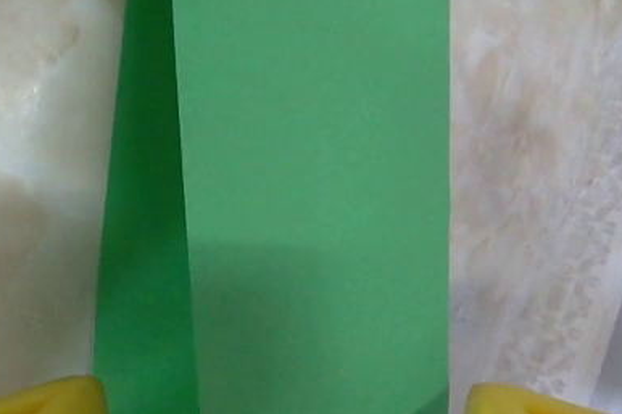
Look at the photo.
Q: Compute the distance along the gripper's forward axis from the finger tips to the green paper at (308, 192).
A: That'd be 0.030 m.
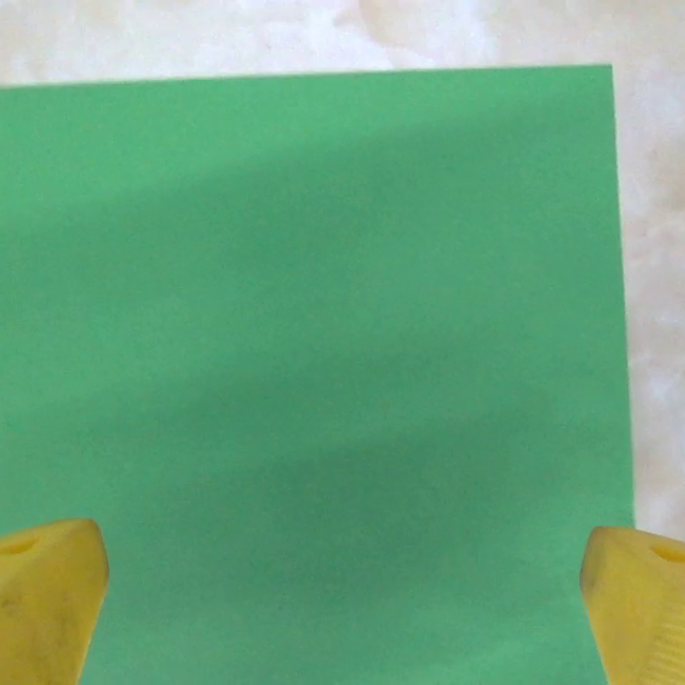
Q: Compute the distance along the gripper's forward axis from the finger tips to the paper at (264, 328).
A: That'd be 0.063 m.
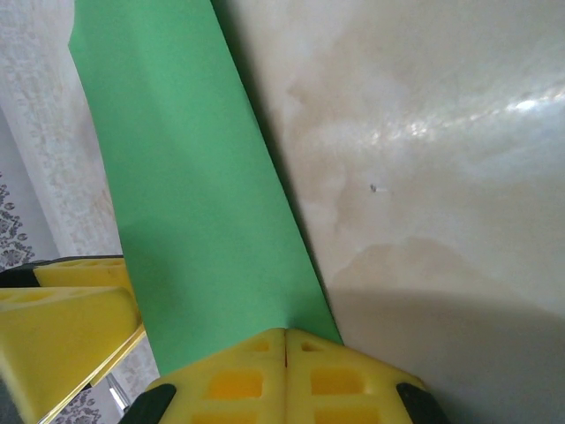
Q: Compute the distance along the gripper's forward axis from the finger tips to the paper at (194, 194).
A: That'd be 0.022 m.
